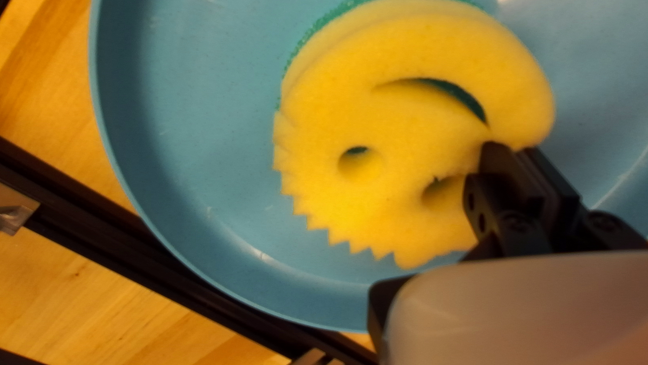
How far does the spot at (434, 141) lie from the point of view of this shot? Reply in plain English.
The spot at (434, 141) sits about 14.6cm away.
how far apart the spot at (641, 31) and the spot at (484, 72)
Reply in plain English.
Roughly 8.2cm in a straight line.
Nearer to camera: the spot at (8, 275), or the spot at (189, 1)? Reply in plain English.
The spot at (189, 1) is in front.
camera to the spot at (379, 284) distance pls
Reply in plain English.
Depth: 10.4cm.
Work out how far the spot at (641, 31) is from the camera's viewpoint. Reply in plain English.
The spot at (641, 31) sits about 15.6cm away.
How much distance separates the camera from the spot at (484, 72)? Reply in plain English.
The camera is 12.9cm from the spot at (484, 72).
